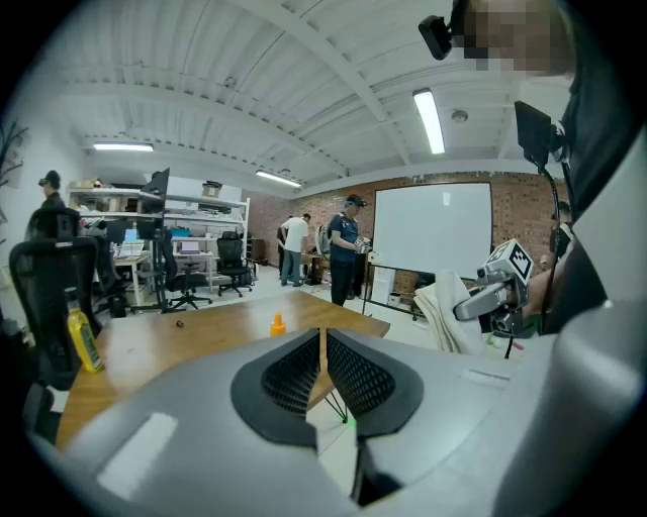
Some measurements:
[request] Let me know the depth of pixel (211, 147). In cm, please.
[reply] 233.0 cm
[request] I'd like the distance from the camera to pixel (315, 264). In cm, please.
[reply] 393.7 cm
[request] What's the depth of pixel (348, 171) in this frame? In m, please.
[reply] 3.575 m
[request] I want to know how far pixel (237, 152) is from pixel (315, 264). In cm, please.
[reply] 320.1 cm
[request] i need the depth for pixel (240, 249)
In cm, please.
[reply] 285.0 cm
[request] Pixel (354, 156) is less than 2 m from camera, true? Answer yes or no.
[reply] no
